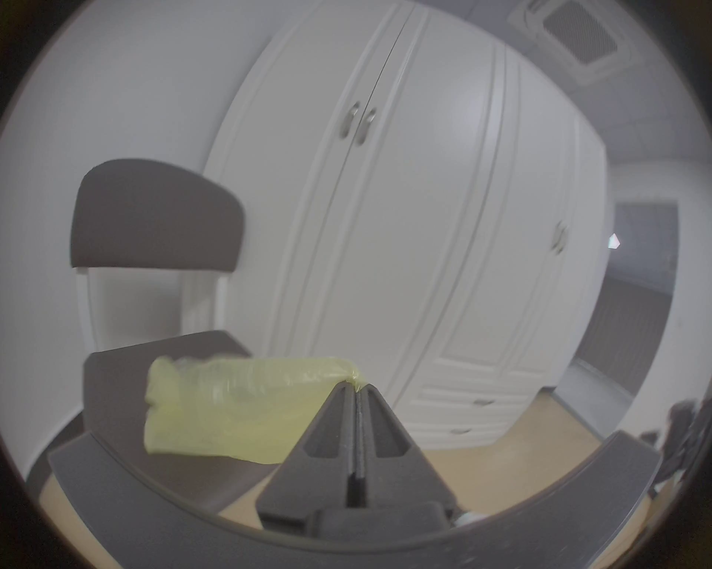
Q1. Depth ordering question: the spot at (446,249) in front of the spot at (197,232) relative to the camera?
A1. no

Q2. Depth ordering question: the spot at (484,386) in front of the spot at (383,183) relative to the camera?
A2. no

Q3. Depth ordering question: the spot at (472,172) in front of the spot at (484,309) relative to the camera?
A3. yes

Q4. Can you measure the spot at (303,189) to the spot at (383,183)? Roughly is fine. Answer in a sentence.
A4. The spot at (303,189) and the spot at (383,183) are 202 mm apart.

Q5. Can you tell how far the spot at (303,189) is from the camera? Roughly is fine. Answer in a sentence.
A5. In this image, the depth of the spot at (303,189) is roughly 441 mm.

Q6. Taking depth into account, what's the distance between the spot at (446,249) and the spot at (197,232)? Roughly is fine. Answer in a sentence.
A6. The Euclidean distance from the spot at (446,249) to the spot at (197,232) measures 606 mm.

